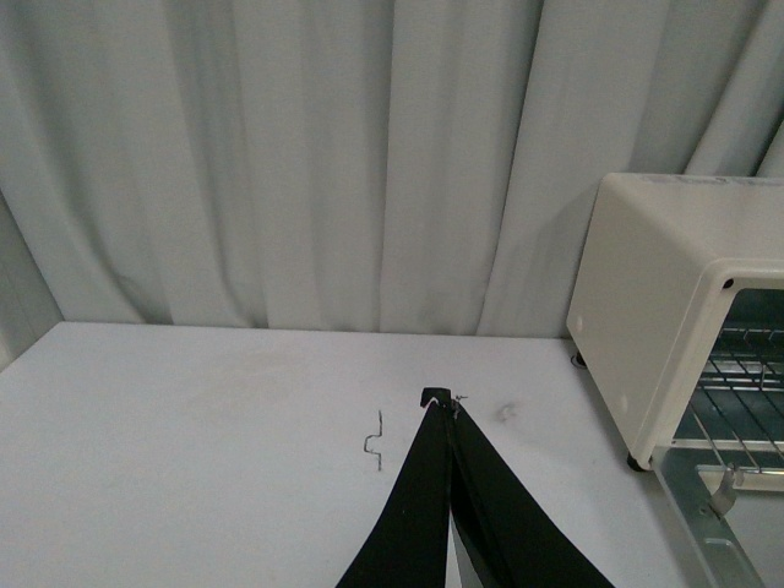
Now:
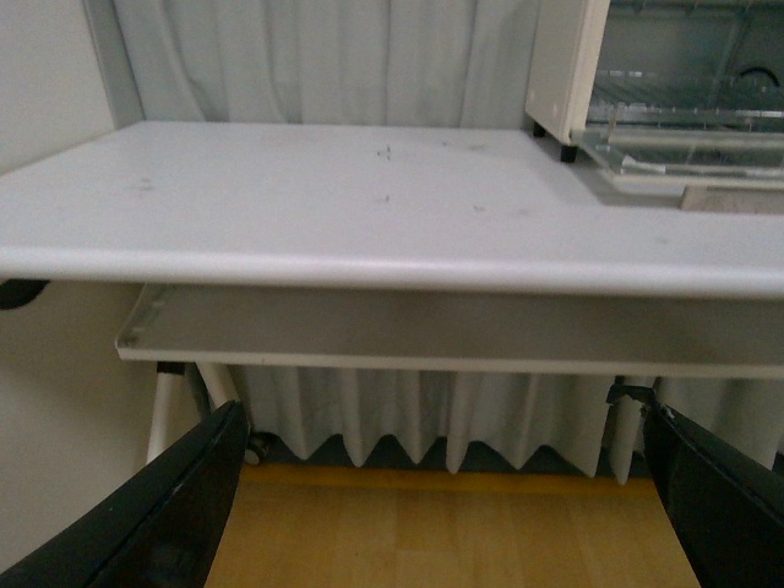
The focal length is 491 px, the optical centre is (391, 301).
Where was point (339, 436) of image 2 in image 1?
hidden
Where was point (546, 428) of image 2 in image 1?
hidden
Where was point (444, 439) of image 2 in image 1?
hidden
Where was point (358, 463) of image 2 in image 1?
hidden
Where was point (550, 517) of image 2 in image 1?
hidden
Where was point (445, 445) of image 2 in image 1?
hidden
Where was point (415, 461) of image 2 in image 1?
hidden
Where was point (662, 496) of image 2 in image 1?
on the gripper
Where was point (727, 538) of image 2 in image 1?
on the gripper
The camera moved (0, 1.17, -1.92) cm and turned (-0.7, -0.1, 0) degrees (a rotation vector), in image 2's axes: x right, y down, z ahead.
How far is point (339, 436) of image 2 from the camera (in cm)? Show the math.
Match in image 1: hidden, so can't triangulate
Estimated depth ≈ 98.8 cm
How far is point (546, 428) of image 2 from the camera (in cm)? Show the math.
Match in image 1: hidden, so can't triangulate
Estimated depth ≈ 95.6 cm
